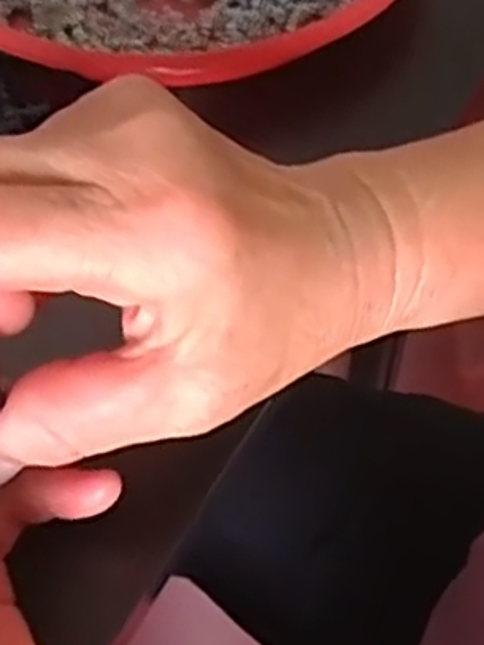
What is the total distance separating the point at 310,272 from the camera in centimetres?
23.6

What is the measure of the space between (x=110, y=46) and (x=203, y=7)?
0.046 metres

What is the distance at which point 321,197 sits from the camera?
0.252 m

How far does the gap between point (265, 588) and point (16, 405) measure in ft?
1.165

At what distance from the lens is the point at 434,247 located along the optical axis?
0.864 feet

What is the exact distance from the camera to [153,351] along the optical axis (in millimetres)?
225

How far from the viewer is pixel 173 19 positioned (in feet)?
1.282

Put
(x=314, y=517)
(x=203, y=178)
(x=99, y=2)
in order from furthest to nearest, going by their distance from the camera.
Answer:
(x=314, y=517), (x=99, y=2), (x=203, y=178)

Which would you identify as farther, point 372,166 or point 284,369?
point 372,166

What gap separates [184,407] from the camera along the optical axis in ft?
0.729

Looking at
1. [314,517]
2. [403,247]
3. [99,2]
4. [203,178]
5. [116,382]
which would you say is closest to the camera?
[203,178]

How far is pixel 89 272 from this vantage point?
20.5cm

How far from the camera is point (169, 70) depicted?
1.165 ft

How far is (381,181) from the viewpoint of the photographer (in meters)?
0.267

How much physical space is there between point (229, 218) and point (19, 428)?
0.243 ft

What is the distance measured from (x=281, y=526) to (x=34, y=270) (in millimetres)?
374

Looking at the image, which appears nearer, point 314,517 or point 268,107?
point 268,107

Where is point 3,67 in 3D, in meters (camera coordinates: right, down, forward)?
(-0.096, -0.103, 0.373)

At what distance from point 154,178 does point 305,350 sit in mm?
66

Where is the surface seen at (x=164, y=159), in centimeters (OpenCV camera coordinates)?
(-1.7, -3.6, 20.4)

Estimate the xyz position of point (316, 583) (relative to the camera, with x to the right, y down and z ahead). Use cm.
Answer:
(4.3, 14.7, 54.5)

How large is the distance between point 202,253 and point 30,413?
0.061m

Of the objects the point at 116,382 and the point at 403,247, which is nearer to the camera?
the point at 116,382
